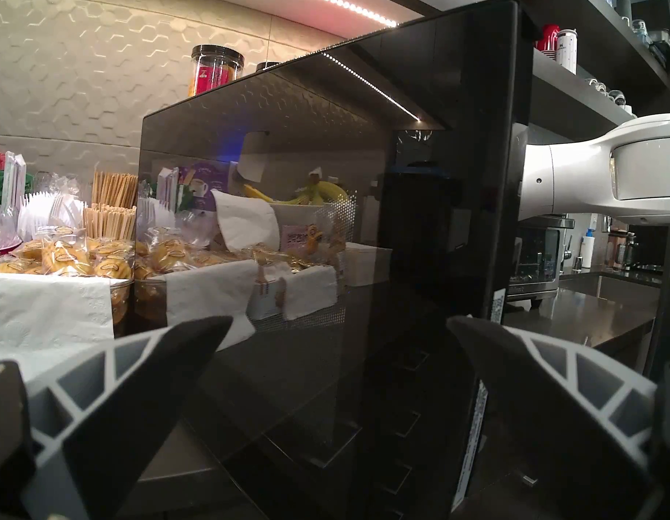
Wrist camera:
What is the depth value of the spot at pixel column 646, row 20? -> Roughly 1397 mm.
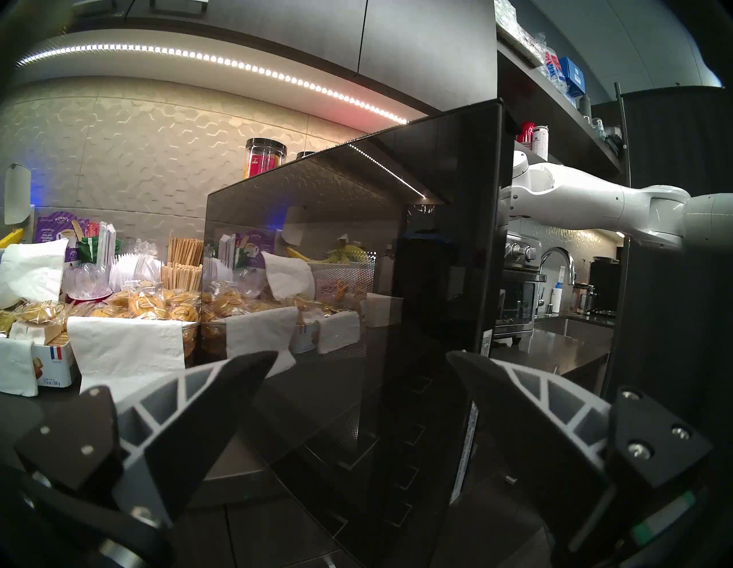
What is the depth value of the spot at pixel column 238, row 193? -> Roughly 312 mm.
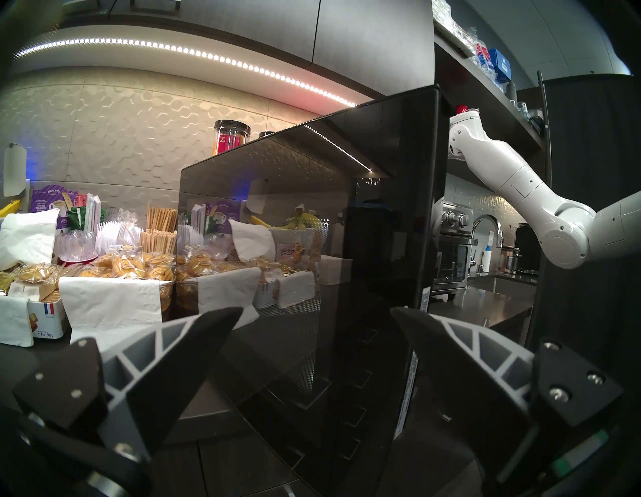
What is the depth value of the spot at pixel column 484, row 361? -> Roughly 66 mm.
